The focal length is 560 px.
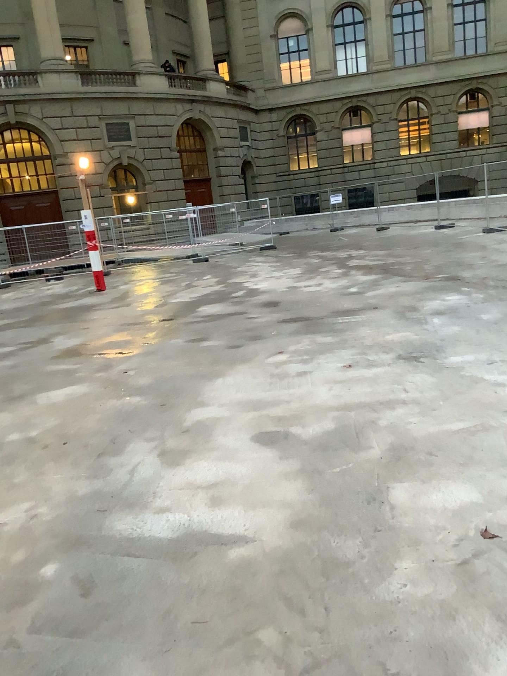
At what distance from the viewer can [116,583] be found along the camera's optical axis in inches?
94.1

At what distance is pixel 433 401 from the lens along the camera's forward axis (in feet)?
12.5

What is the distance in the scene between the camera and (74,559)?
8.49 ft

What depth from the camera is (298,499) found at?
2836 mm

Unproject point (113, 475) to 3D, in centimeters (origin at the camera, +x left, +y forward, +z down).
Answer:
(83, 334, 86)

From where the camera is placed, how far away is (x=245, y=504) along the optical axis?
9.37 ft

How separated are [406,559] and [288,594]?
1.67 feet

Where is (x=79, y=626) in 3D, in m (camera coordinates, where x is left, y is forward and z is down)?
(0.67, 2.17, 1.14)

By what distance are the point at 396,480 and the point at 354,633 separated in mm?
1024

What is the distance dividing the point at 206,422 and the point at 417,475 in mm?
1595

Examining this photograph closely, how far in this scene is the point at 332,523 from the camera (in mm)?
2604

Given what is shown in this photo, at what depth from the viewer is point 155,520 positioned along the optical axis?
282 centimetres

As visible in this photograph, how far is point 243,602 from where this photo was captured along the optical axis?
2.19 meters

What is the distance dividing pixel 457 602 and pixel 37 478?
250 centimetres

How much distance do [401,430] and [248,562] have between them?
1.43 meters

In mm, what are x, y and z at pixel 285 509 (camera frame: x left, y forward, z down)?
(-162, 2762, 883)

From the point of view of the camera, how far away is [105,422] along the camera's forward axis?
4180mm
